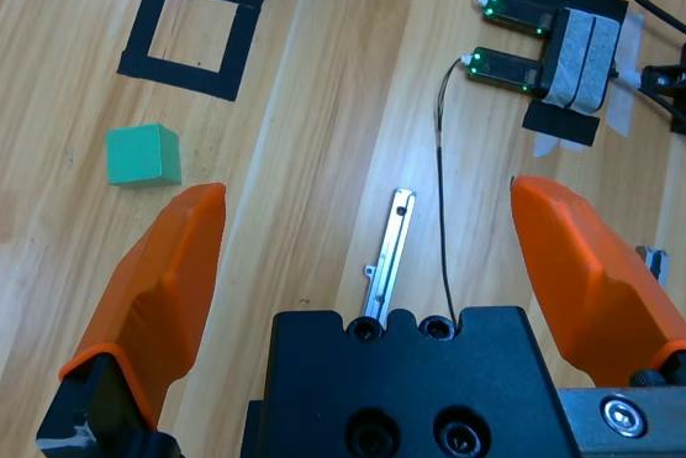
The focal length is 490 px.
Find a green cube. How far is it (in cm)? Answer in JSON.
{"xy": [143, 153], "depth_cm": 34.6}
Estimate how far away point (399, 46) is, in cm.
39.5
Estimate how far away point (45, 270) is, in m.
0.377
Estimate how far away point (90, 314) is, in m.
0.370
